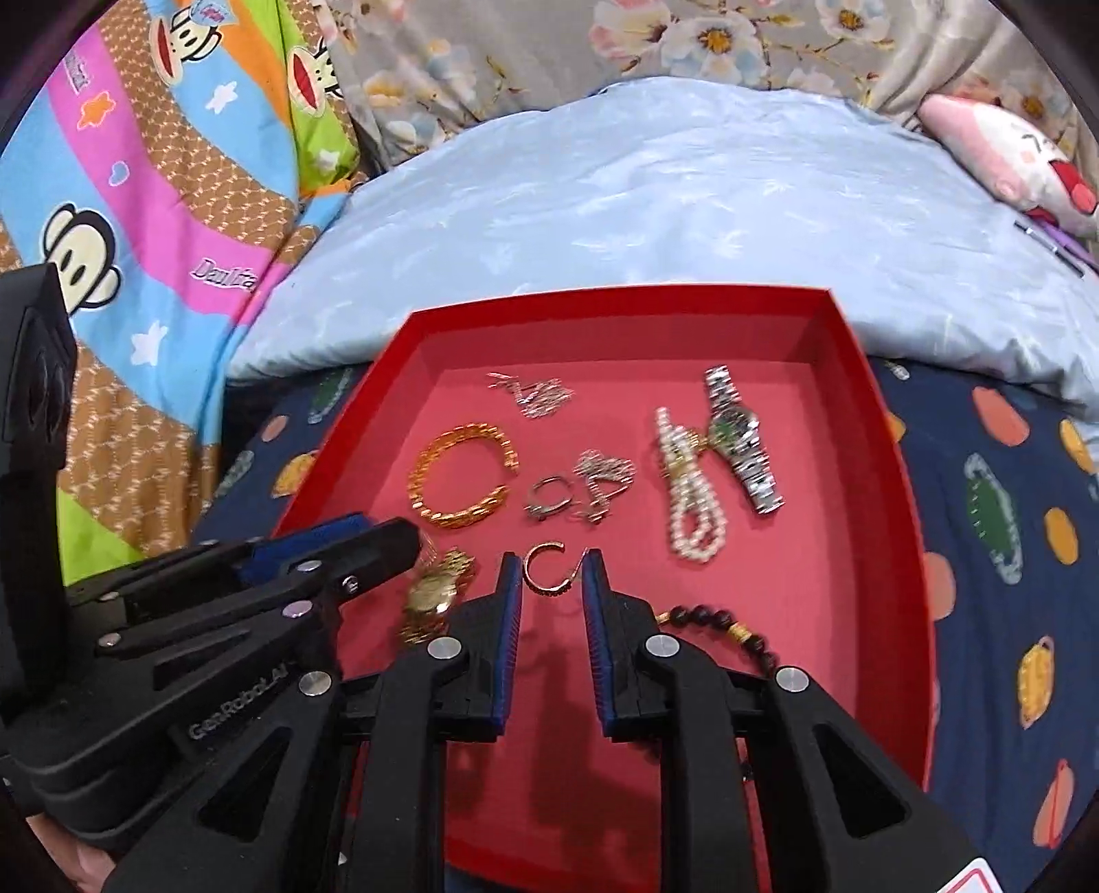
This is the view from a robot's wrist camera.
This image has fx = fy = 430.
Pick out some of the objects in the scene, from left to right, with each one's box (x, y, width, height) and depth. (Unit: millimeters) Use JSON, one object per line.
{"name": "red tray", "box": [279, 285, 655, 608], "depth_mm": 134}
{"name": "gold wristwatch", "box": [400, 548, 77, 96], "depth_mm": 160}
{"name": "gold bracelet", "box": [407, 423, 112, 106], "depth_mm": 193}
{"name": "black bead bracelet", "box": [656, 604, 123, 73], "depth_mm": 133}
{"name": "pearl bracelet", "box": [656, 407, 70, 156], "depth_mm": 165}
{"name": "silver wristwatch", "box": [705, 365, 79, 150], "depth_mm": 177}

